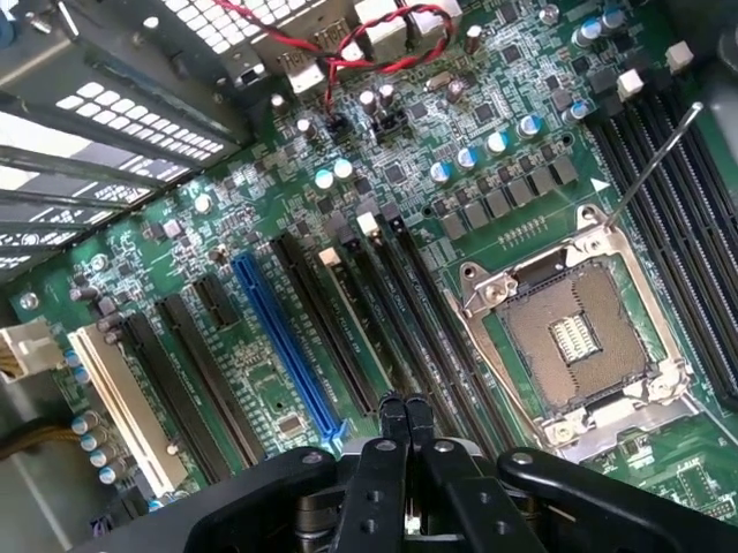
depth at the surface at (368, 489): 0.09 m
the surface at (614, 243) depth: 0.19 m
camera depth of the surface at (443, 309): 0.20 m
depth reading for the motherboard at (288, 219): 0.21 m
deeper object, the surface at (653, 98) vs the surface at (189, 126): The surface at (653, 98)
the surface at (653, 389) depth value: 0.20 m
